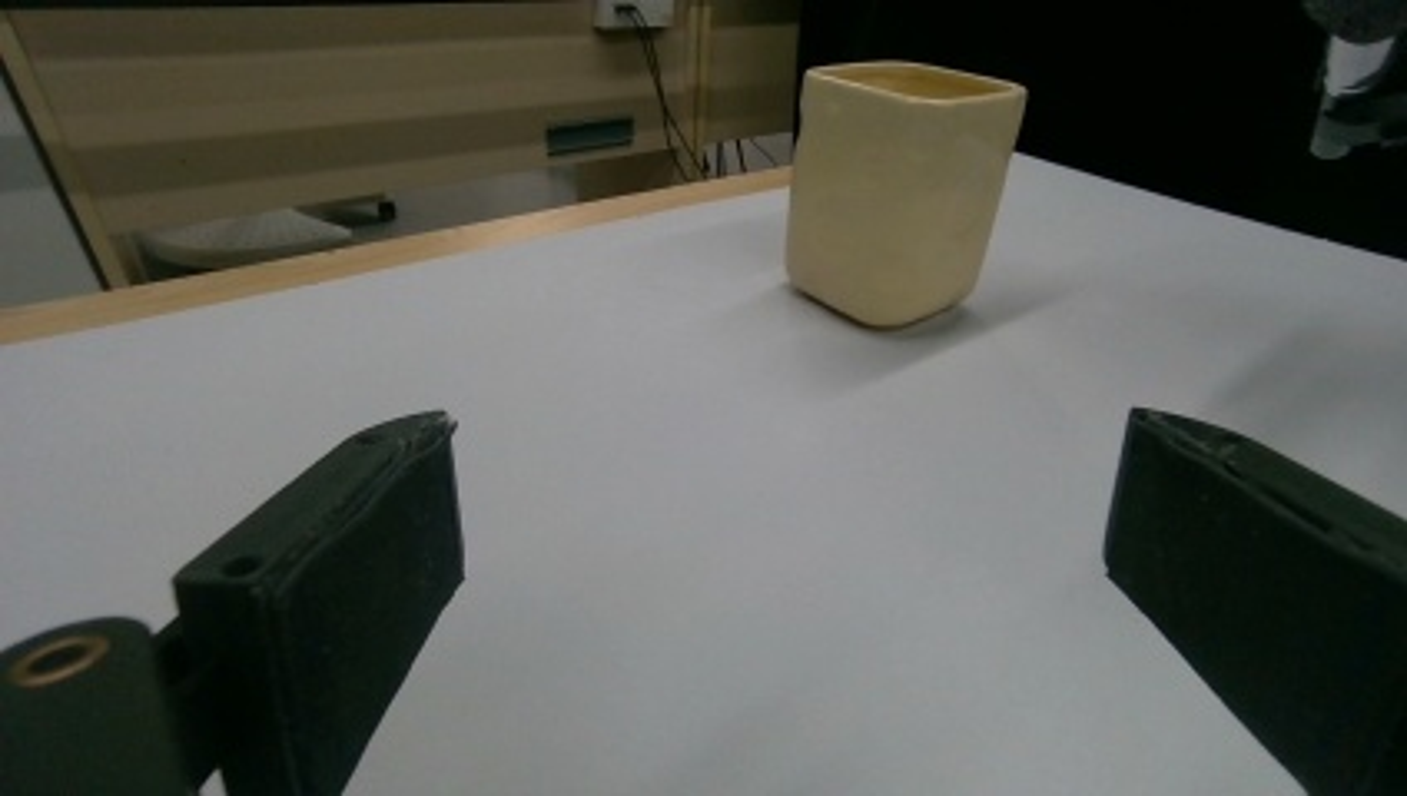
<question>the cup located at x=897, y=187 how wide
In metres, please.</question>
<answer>roughly 0.101 metres</answer>
